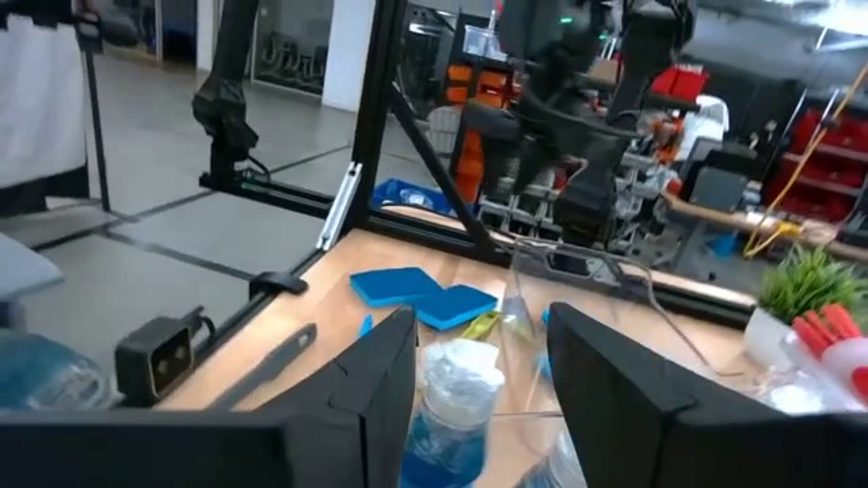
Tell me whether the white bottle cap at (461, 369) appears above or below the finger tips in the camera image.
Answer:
The white bottle cap at (461, 369) appears below the finger tips in the camera image.
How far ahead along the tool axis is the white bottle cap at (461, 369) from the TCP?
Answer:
Approximately 5.3 cm.
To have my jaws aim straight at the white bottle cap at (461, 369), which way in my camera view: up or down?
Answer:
Down, in its own frame.
